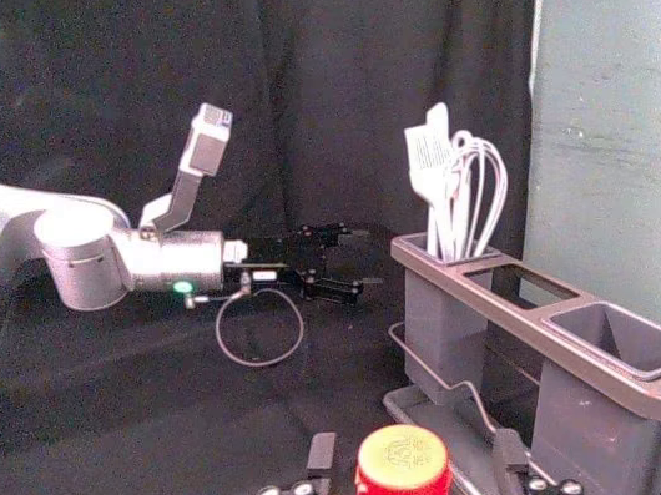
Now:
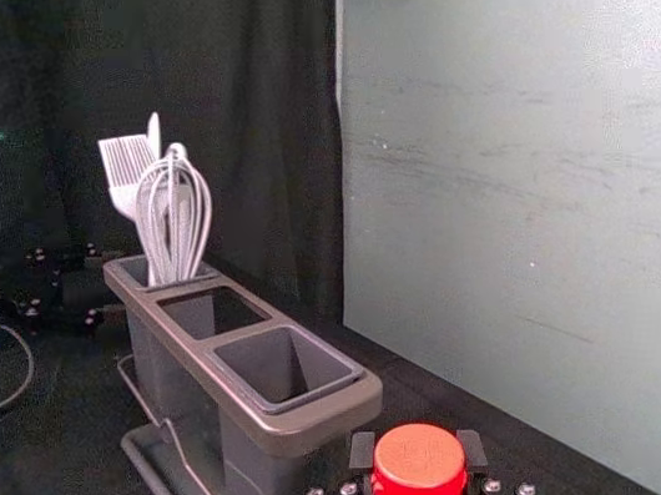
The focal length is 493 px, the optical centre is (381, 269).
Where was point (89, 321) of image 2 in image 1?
[354, 291]
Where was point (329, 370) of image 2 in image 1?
out of view
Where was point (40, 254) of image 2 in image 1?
[307, 231]
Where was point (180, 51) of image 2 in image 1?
[387, 48]
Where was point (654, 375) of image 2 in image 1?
out of view
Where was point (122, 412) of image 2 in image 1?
[372, 374]
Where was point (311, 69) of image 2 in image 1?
[506, 58]
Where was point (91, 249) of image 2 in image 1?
[343, 228]
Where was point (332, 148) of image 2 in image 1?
[522, 138]
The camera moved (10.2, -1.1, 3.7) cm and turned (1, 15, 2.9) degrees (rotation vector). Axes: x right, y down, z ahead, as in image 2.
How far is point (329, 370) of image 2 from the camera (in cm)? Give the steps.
Match in image 1: out of view, so can't triangulate
Depth by eye ≈ 24.2 cm
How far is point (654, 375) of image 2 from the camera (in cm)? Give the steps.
Match in image 1: out of view, so can't triangulate
Depth by eye ≈ 66.2 cm
